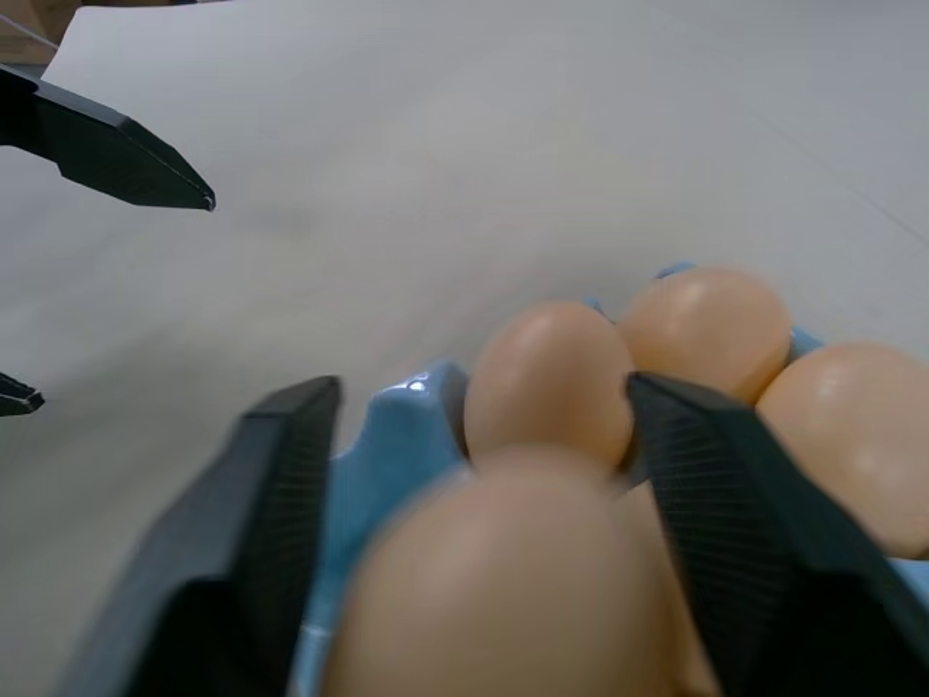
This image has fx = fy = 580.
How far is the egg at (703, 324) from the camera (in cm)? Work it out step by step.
Physical size ≈ 3.9 cm
Endpoints: (632, 303), (788, 350)
Size in the image = √((788 − 632)² + (350 − 303)²) = 163 px
Distance from the camera = focal length × physical size / size in the image = 580 × 3.9 / 163 = 13.9 cm
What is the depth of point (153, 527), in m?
0.064
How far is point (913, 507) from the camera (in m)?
0.109
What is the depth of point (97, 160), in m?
0.172
